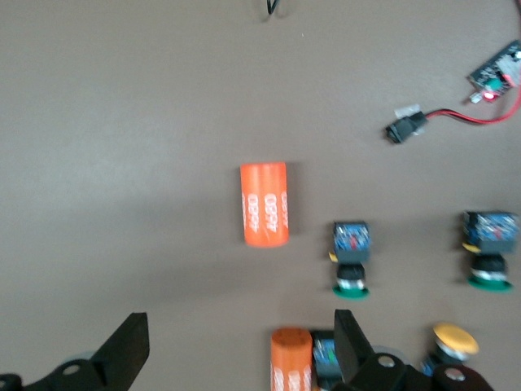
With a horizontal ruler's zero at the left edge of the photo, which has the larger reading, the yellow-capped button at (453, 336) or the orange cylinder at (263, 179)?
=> The yellow-capped button
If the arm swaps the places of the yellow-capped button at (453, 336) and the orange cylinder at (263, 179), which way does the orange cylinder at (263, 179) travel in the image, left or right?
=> Right
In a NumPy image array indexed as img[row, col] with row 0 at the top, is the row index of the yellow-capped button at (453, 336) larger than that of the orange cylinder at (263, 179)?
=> Yes
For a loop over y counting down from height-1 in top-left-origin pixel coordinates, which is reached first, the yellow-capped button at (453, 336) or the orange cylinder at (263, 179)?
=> The yellow-capped button
